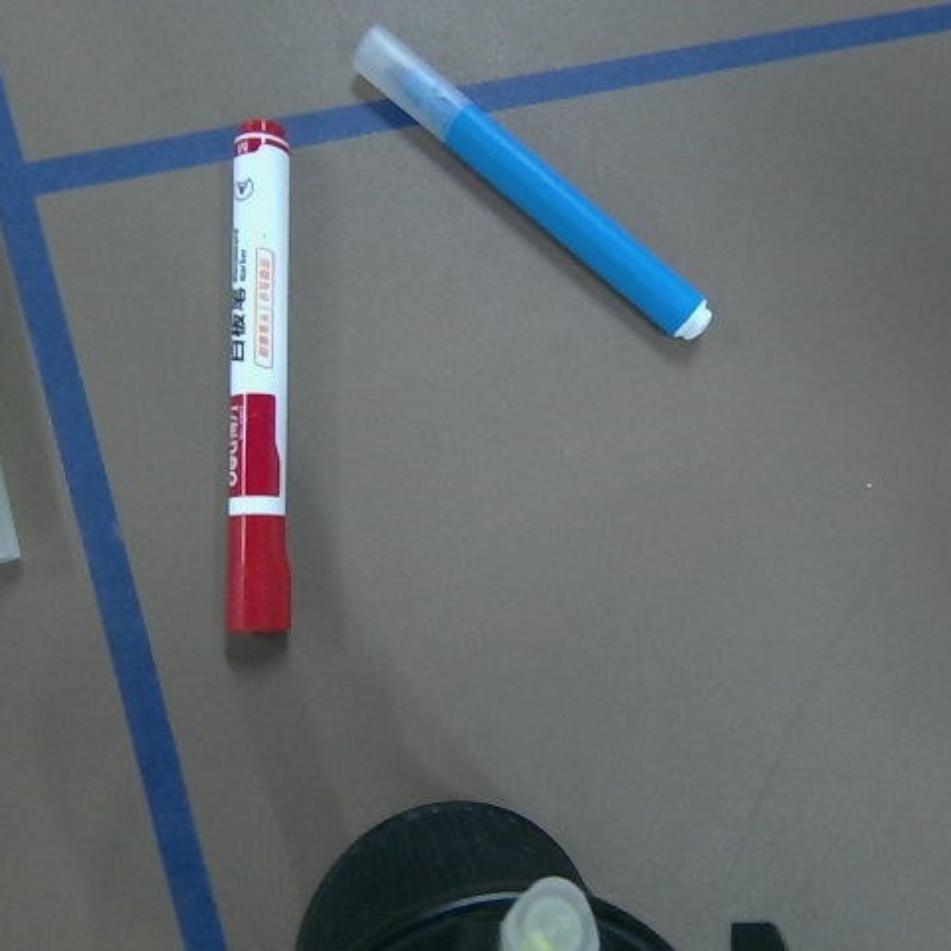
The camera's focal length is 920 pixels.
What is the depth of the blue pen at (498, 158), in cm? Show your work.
True size ≈ 13.8 cm
Endpoints: (361, 43), (703, 329)
Size in pixels = √((703 − 361)² + (329 − 43)²) = 446 px
Depth = focal length × true size / size in pixels = 920 × 13.8 / 446 = 28.5 cm
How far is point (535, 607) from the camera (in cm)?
27.3
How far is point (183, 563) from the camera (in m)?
0.256
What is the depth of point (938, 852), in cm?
28.5
